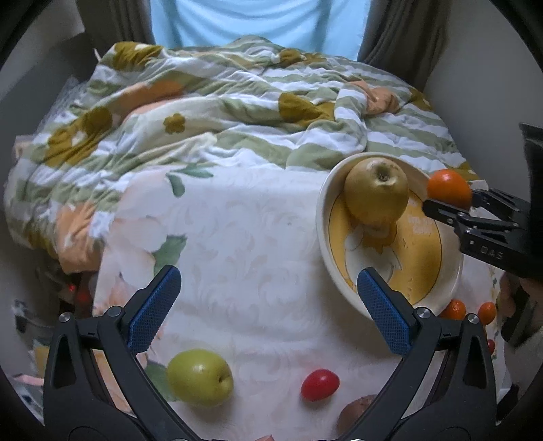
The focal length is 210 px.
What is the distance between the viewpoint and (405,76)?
36.62 inches

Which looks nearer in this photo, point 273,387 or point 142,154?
point 273,387

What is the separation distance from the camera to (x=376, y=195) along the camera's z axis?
0.173 meters

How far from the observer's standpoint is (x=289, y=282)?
189 millimetres

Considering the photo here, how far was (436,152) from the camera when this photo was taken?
0.566 meters

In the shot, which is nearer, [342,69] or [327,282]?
[327,282]

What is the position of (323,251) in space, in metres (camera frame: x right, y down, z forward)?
(0.045, 0.037, 0.169)

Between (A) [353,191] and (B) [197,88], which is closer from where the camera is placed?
(A) [353,191]

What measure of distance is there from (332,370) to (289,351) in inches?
1.91

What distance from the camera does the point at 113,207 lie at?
0.410 meters

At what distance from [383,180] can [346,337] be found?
15.3 cm

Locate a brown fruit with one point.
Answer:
(356,412)

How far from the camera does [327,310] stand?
0.176 meters

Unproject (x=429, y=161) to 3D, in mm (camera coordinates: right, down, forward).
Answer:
(473, -138, 482)

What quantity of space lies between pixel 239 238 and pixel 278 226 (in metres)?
0.043

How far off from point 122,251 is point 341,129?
1.664 feet

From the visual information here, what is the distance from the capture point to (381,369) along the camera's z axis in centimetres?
14.3

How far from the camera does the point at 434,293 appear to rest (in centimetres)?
16.6
